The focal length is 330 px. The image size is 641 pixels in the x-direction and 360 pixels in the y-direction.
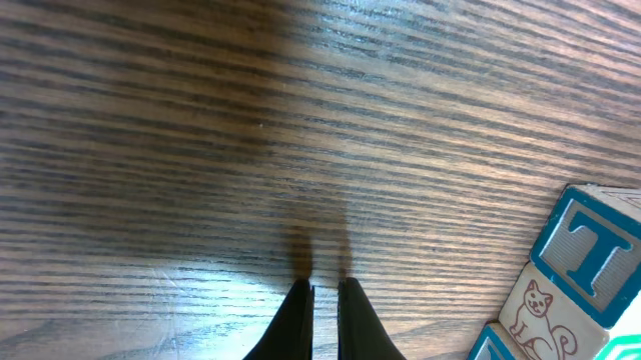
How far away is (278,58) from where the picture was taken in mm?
68

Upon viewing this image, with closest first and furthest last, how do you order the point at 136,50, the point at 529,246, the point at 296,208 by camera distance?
the point at 136,50, the point at 296,208, the point at 529,246

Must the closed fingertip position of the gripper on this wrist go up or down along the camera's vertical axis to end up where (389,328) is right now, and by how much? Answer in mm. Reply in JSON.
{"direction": "down", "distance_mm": 19}

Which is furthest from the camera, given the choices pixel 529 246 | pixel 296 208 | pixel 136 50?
pixel 529 246

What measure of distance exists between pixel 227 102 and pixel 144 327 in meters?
0.07

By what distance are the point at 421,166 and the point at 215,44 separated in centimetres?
5.7

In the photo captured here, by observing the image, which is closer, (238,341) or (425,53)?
(425,53)

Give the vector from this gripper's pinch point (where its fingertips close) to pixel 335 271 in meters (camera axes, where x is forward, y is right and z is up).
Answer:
(0.003, 0.005, 0.006)

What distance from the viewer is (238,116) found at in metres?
0.07

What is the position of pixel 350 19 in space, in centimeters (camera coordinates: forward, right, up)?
(6.7, 0.6, 3.3)

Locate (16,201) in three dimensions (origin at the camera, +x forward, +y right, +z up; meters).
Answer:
(0.071, -0.067, -0.005)

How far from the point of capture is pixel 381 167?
3.31 inches

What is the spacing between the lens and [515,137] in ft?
0.29

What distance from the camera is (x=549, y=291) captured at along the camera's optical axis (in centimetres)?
10.0

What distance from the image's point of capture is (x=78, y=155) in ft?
0.23

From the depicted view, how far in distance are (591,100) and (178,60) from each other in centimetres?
10.3

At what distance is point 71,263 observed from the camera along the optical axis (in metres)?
0.08

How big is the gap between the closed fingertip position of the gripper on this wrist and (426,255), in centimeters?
3.6

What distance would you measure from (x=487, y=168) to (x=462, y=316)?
0.06 meters

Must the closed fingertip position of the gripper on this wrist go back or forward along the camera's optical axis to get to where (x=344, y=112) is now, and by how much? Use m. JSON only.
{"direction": "back", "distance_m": 0.020}

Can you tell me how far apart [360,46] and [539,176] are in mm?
68

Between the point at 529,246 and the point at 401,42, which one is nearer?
the point at 401,42

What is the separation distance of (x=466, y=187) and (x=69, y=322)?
117mm

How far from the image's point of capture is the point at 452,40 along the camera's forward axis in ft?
0.24

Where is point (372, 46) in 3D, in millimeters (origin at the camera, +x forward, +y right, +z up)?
(70, 11, 29)

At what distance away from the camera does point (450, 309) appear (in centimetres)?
11.6

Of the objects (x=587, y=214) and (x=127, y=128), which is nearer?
(x=127, y=128)
